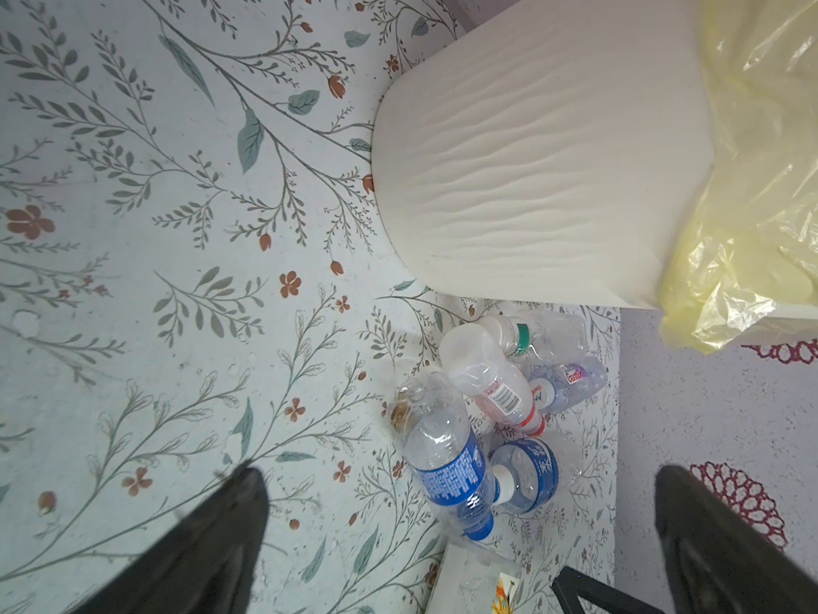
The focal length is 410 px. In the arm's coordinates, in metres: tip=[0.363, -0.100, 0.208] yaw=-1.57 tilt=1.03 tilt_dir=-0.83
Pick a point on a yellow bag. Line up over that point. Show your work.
Yellow bag: at (784, 231)
Going straight down, the gripper lands at: (160, 396)
Offset right in the picture ≈ 0.151 m
Offset up in the picture ≈ 0.073 m
Picture right, in the arm's axes = (cos(yaw), sin(yaw)) = (cos(-1.57), sin(-1.57)) = (0.001, -1.000)
Picture up, in the arm's axes = (-sin(yaw), cos(yaw)) = (1.000, 0.001)
Move = offset right · picture right + offset up · picture up = 0.151 · (0.001, -1.000) + 0.073 · (1.000, 0.001) = (0.073, -0.151) m
Target = tip + move = (0.363, -0.100) + (0.073, -0.151) = (0.436, -0.251) m
Distance to move = √(0.073² + (-0.151)²) = 0.168 m
Lined up already (within 0.02 m)? 0.168 ≥ 0.02, so no
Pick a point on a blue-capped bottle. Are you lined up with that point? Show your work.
Blue-capped bottle: at (437, 445)
Going straight down, the gripper lands at: (160, 396)
Offset right in the picture ≈ 0.164 m
Offset up in the picture ≈ -0.049 m
Picture right, in the arm's axes = (cos(yaw), sin(yaw)) = (cos(-1.57), sin(-1.57)) = (0.001, -1.000)
Picture up, in the arm's axes = (-sin(yaw), cos(yaw)) = (1.000, 0.001)
Move = offset right · picture right + offset up · picture up = 0.164 · (0.001, -1.000) + (-0.049) · (1.000, 0.001) = (-0.049, -0.164) m
Target = tip + move = (0.363, -0.100) + (-0.049, -0.164) = (0.314, -0.264) m
Distance to move = √((-0.049)² + (-0.164)²) = 0.171 m
Lined up (within 0.02 m)? 0.171 ≥ 0.02, so no
